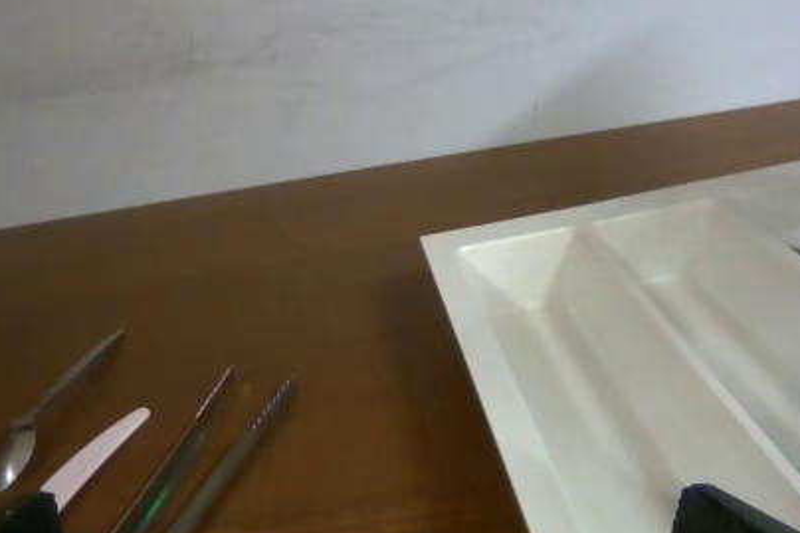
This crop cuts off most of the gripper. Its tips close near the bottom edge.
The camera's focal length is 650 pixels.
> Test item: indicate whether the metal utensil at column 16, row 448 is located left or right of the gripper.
For the metal utensil at column 16, row 448, it's left.
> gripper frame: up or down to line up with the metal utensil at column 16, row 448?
It's down.
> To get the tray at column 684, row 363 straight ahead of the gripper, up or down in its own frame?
It's down.
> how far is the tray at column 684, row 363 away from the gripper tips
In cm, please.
It's 23.4 centimeters.
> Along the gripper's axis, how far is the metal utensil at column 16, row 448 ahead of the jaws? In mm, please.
219 millimeters along the approach axis.
